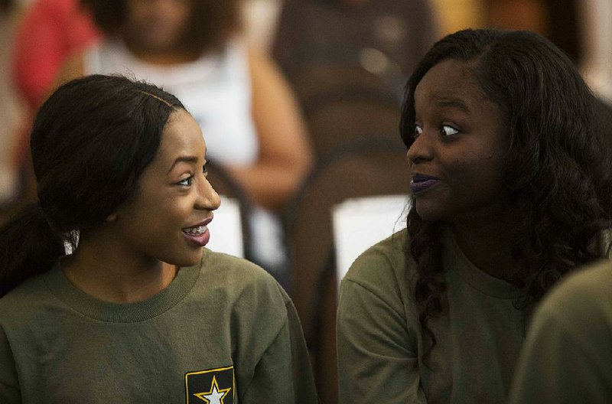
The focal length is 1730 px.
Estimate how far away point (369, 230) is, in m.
6.191
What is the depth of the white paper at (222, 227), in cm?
579.3
